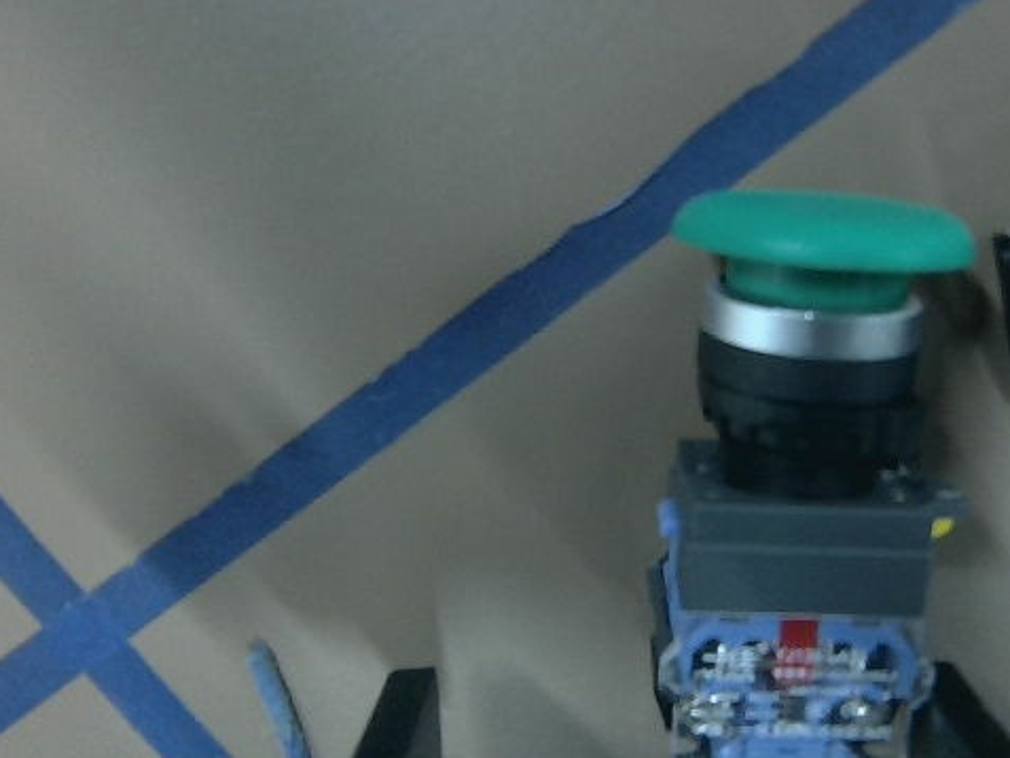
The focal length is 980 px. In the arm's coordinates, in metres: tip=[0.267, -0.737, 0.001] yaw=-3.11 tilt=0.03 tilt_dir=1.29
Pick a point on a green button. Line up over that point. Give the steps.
Green button: at (803, 250)
Where the gripper would land: (664, 694)
Offset right in the image: about 0.015 m
Offset up in the image: about 0.075 m
Image right, in the arm's axes = (cos(yaw), sin(yaw)) = (cos(-3.11), sin(-3.11)) = (-1.000, -0.032)
Image up, in the arm's axes = (-sin(yaw), cos(yaw)) = (0.032, -1.000)
Move = offset right * image right + offset up * image up = 0.015 * (-1.000, -0.032) + 0.075 * (0.032, -1.000) = (-0.013, -0.075) m
Goal = tip + move = (0.267, -0.737) + (-0.013, -0.075) = (0.254, -0.812) m
Length of the move = sqrt((-0.013)^2 + (-0.075)^2) = 0.076 m
Already lined up (within 0.02 m)? 0.076 >= 0.02, so no
